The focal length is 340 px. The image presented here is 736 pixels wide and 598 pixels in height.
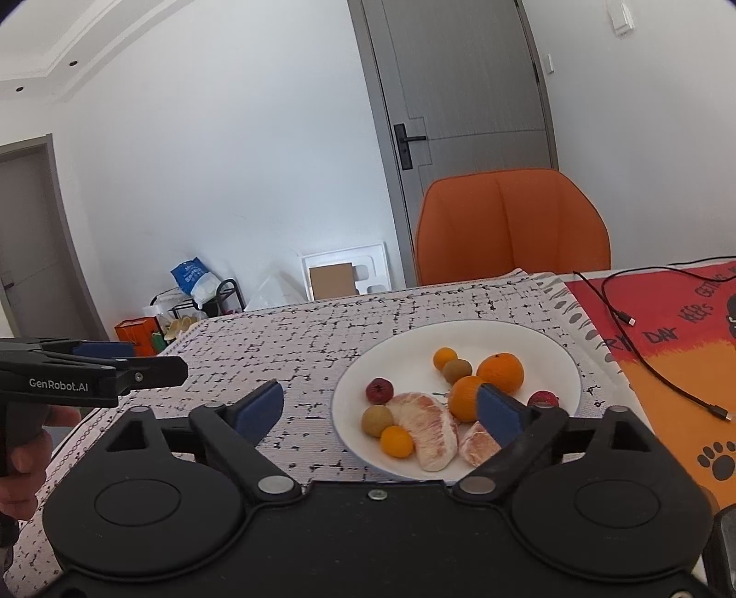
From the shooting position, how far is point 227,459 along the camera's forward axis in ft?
0.205

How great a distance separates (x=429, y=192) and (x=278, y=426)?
63.2 cm

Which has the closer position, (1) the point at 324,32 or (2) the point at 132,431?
(2) the point at 132,431

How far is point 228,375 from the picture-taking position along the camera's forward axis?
0.416 metres

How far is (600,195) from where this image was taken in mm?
1110

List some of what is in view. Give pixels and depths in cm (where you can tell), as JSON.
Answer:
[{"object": "white plate", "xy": [515, 334], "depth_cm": 31.8}, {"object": "black cable", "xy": [639, 356]}]

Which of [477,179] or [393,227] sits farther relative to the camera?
[393,227]

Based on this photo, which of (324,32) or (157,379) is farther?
(324,32)

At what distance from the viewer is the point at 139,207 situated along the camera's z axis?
1846mm

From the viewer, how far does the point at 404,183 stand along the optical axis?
1632mm

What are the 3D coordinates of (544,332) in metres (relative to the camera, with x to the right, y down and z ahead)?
(0.194, 0.033, 0.366)

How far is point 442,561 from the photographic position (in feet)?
0.128

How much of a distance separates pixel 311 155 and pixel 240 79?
637mm

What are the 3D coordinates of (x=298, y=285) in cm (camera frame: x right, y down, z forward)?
(-45.5, -10.8, 193.2)

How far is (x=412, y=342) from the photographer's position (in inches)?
13.84

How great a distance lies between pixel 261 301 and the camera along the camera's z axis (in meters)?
1.754

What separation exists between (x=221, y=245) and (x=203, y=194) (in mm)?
335

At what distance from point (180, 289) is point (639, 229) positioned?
2.408 meters
